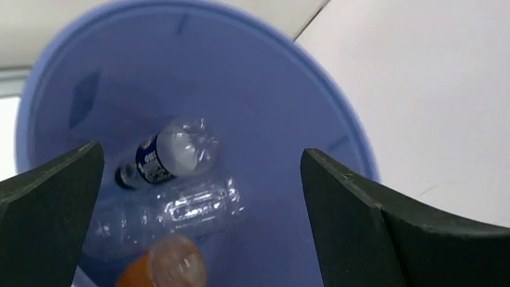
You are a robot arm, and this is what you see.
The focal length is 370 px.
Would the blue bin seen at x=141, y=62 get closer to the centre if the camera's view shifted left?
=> yes
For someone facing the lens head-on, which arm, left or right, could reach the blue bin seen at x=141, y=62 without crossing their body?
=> right
